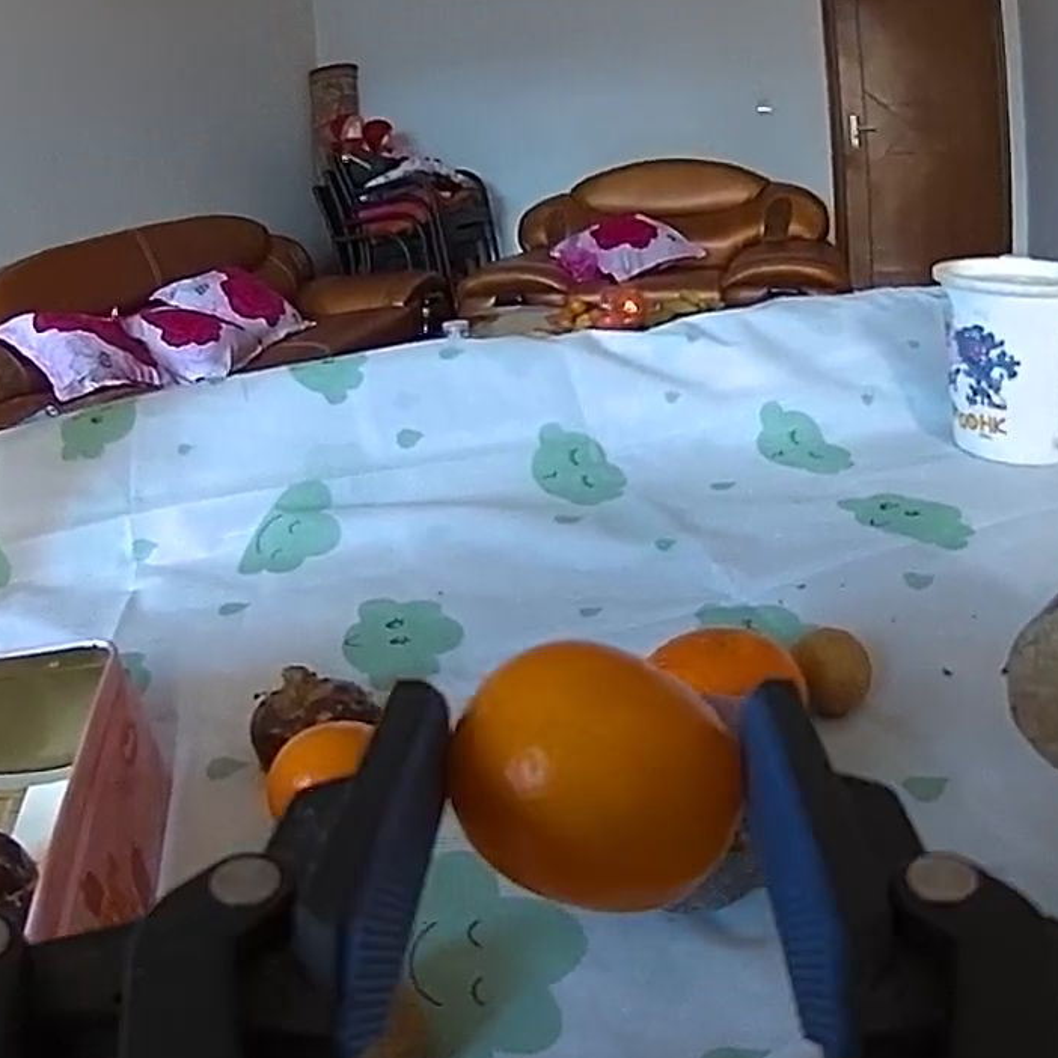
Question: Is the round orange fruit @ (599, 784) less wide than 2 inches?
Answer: Yes

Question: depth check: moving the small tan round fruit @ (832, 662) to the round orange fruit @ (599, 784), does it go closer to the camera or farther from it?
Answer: Closer

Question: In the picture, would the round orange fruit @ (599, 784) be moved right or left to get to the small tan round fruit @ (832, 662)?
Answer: Right

